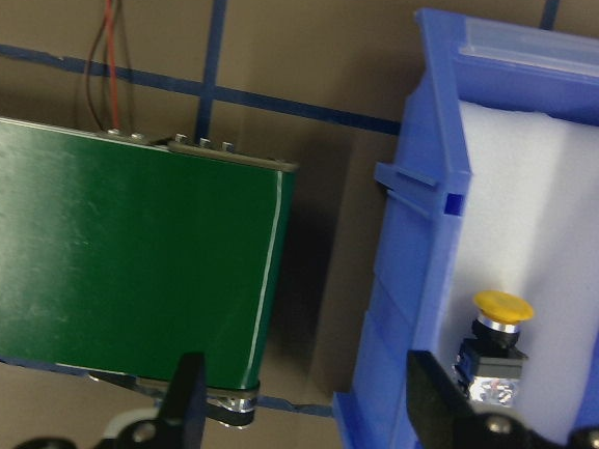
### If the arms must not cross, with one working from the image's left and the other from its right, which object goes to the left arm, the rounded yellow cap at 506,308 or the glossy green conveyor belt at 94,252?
The glossy green conveyor belt

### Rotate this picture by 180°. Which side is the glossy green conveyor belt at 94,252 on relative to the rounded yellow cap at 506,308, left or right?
Right

